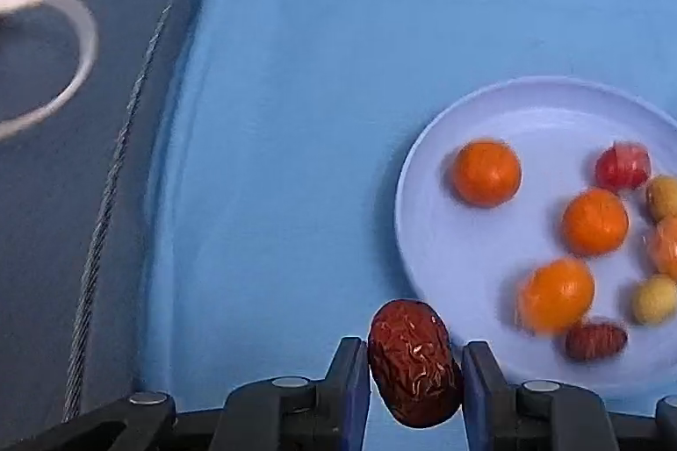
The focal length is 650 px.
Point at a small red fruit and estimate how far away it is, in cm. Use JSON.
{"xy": [624, 167], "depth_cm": 36.8}
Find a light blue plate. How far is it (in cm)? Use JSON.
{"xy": [469, 258], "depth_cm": 35.2}
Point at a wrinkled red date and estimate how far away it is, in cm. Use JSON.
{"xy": [415, 372], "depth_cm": 13.9}
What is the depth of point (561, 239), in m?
0.361
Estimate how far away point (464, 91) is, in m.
0.426
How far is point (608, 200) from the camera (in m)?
0.349
